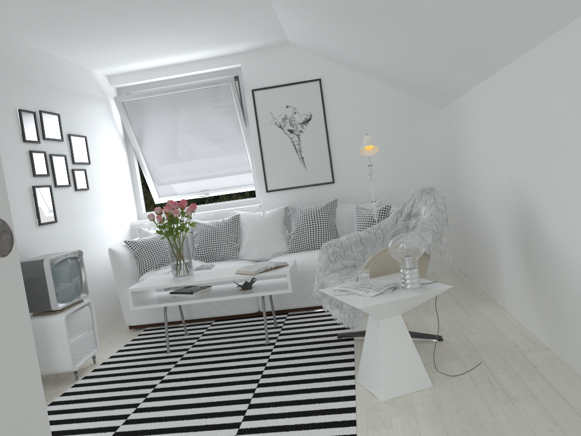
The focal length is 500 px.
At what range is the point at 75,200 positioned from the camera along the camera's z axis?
4.39 metres

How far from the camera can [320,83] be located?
5.10 m

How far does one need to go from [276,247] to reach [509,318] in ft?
6.91

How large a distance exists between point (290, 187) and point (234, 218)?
27.1 inches

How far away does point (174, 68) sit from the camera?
5278mm

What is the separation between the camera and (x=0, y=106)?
3.59m

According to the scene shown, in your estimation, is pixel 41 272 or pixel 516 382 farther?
pixel 41 272

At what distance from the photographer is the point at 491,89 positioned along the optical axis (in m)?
3.30

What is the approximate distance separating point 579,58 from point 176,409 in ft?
8.36

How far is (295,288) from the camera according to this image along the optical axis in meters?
4.24

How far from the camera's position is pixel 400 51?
3.61 metres

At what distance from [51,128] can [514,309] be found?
383 cm

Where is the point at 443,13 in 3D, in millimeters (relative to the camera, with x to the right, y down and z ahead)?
(788, -1047, 2582)

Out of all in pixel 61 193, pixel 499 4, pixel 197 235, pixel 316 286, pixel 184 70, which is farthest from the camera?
pixel 184 70

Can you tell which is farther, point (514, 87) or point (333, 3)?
point (333, 3)

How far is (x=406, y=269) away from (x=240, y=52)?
3457 millimetres

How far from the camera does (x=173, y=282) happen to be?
12.1 ft

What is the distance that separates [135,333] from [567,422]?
341 cm

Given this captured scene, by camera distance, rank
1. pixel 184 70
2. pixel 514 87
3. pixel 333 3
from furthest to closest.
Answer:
pixel 184 70, pixel 333 3, pixel 514 87

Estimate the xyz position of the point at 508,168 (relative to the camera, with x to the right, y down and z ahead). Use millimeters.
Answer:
(1366, -312, 3158)

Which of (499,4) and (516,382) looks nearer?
(499,4)

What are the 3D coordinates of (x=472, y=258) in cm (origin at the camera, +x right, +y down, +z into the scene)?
(162, 36, 448)

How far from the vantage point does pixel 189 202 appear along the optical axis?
390 inches
